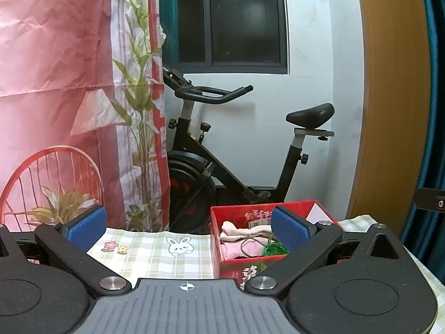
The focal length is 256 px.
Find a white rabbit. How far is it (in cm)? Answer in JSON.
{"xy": [176, 246], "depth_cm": 69.5}
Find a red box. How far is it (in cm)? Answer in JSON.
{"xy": [228, 270], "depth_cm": 44.9}
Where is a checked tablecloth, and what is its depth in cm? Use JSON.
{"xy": [158, 258], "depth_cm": 64.2}
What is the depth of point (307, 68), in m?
1.316
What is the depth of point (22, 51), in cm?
45.8
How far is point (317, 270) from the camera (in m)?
0.062
